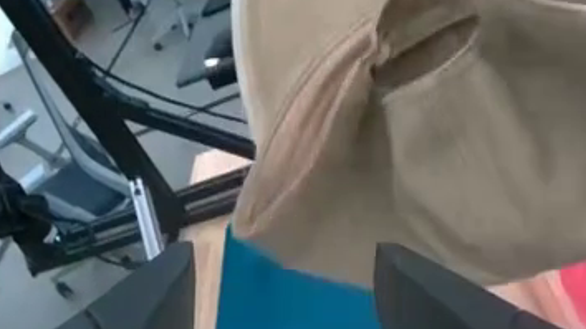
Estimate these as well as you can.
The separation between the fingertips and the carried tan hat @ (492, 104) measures 13.7 centimeters.
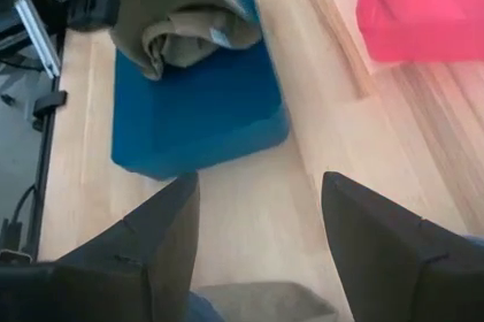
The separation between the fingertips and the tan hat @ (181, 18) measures 37.0 centimeters.
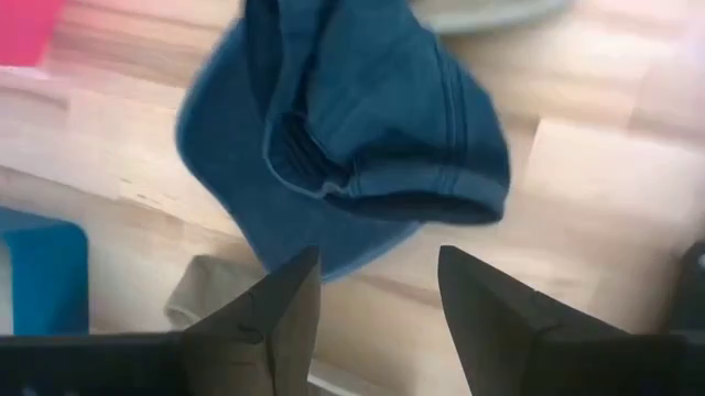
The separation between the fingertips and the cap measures 12.1 centimeters.
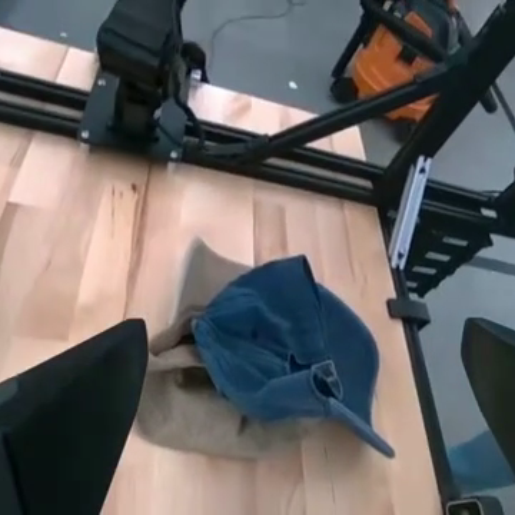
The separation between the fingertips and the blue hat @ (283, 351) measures 35.6 centimeters.
